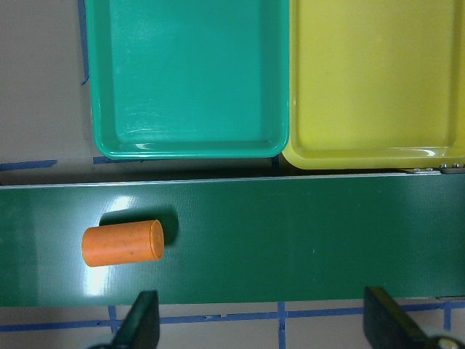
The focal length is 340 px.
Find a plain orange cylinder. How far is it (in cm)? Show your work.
Location: (138, 241)
Opposite edges: (81, 248), (163, 239)
Apparent size = √((163 - 81)² + (248 - 239)²) = 82 px
True size ≈ 9.1 cm
Distance = focal length · true size / apparent size = 340 · 9.1 / 82 = 37.7 cm
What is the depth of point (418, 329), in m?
0.111
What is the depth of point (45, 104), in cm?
45.9
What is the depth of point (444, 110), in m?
0.449
